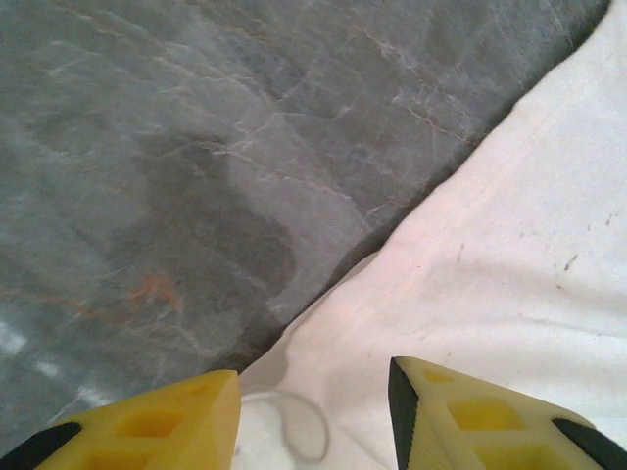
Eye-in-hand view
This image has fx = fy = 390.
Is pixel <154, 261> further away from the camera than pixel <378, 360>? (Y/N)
N
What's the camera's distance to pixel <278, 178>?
14.1 centimetres
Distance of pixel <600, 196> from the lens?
18.9 centimetres
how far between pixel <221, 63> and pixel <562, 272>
18.5 centimetres
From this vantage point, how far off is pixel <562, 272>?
19.1 centimetres
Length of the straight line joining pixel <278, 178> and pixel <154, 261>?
5.3 centimetres
